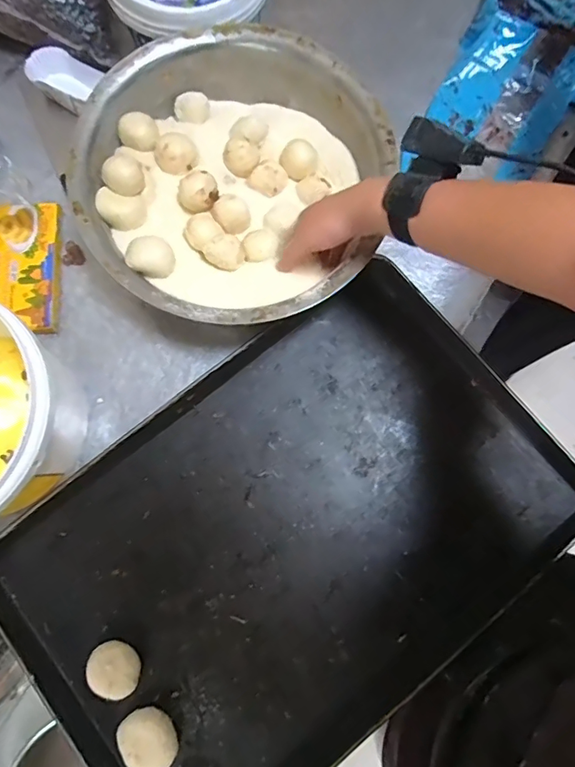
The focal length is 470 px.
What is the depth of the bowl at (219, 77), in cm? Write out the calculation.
Endpoints: (66, 171), (395, 171)
Physical size ≈ 40.5 cm
Apparent size = 395 - 66 = 329 px
Distance from the camera = focal length × physical size / apparent size = 470 × 40.5 / 329 = 57.9 cm
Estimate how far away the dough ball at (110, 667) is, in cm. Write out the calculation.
Endpoints: (113, 640), (113, 701)
Physical size ≈ 6.6 cm
Apparent size = 701 - 640 = 61 px
Distance from the camera = focal length × physical size / apparent size = 470 × 6.6 / 61 = 50.9 cm
